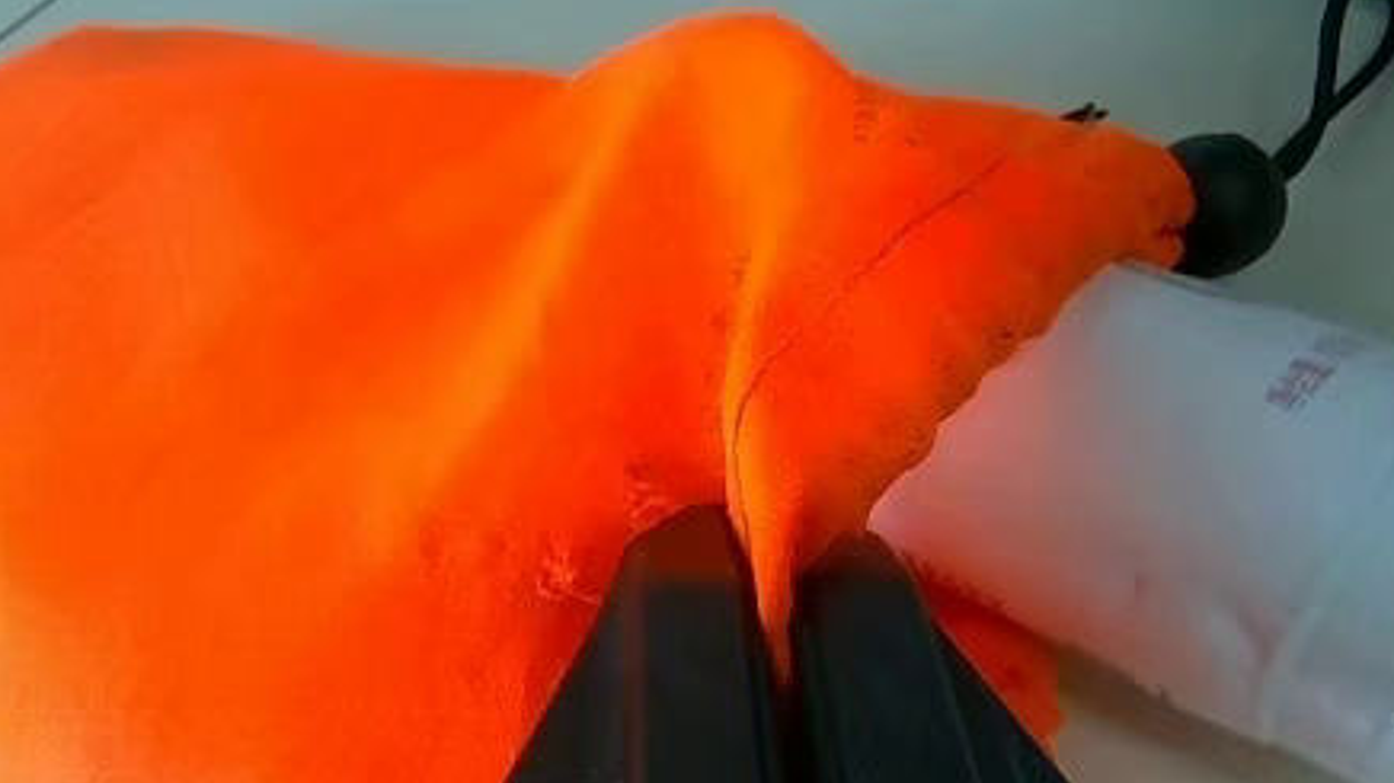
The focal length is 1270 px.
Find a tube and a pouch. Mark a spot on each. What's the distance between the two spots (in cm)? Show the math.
Tube: at (1264, 548), depth ≈ 10.8 cm
Pouch: at (238, 426), depth ≈ 12.5 cm
Difference across the image ≈ 9.4 cm
Depth difference = 12.5 - 10.8 = 1.7 cm
Straight-line distance = √(difference across the image² + depth difference²) = √(9.4² + 1.7²) = 9.6 cm
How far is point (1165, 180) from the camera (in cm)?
11.6
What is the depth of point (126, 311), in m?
0.141
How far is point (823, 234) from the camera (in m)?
0.099
